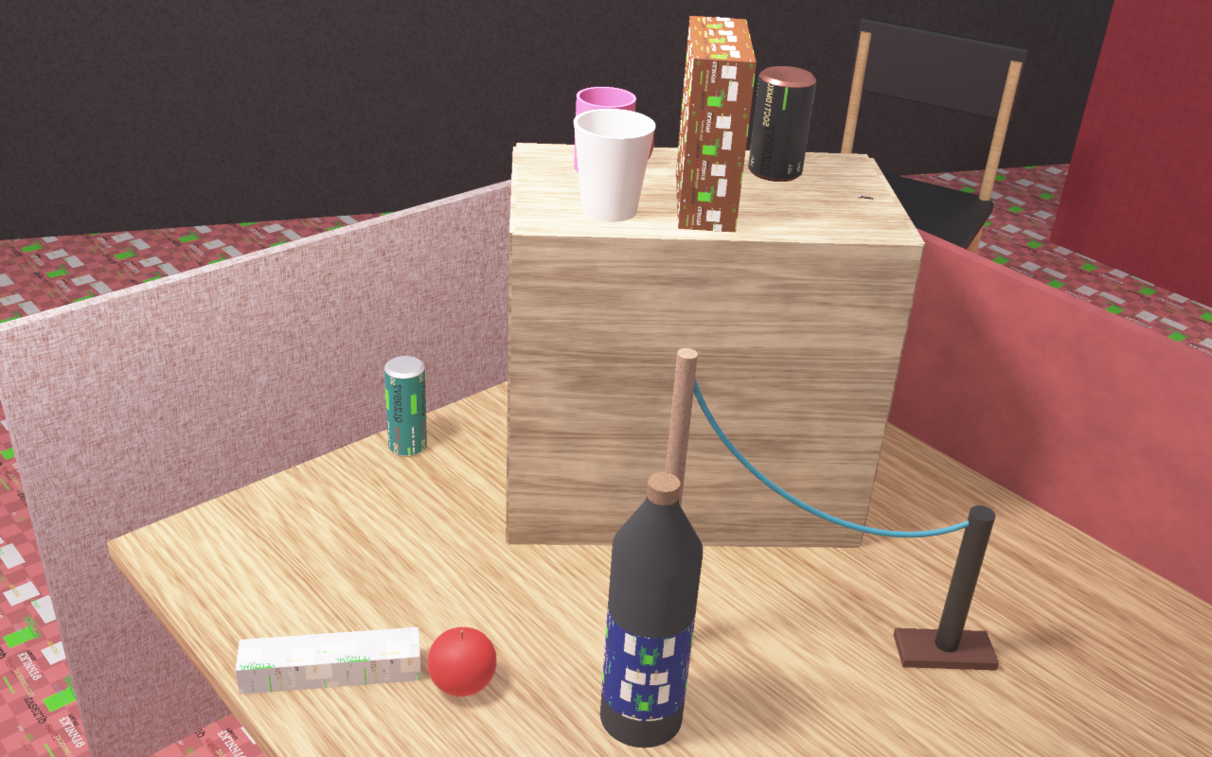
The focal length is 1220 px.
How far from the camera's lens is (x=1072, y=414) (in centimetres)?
156.5

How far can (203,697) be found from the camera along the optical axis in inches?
83.12

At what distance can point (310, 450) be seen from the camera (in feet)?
6.656

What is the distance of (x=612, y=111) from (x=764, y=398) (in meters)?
0.374

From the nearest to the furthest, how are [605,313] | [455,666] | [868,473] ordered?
1. [455,666]
2. [605,313]
3. [868,473]

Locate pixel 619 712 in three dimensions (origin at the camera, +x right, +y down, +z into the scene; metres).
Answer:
(0.014, 0.341, 1.250)

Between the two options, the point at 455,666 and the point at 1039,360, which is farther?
the point at 1039,360

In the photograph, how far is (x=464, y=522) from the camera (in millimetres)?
1559

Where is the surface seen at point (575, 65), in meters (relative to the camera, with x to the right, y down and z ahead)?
(-0.098, -0.993, 3.884)

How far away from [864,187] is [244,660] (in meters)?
0.883

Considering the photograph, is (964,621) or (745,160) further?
(745,160)

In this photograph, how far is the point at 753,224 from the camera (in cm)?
135.4

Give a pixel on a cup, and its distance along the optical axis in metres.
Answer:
[612, 162], 1.292 metres

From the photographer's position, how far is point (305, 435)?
6.587 feet

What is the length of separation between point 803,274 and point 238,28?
2.689 meters

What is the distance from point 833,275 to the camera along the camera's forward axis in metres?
1.345

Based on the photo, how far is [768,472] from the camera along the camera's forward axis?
1.487 meters

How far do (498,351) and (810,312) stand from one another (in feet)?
3.139
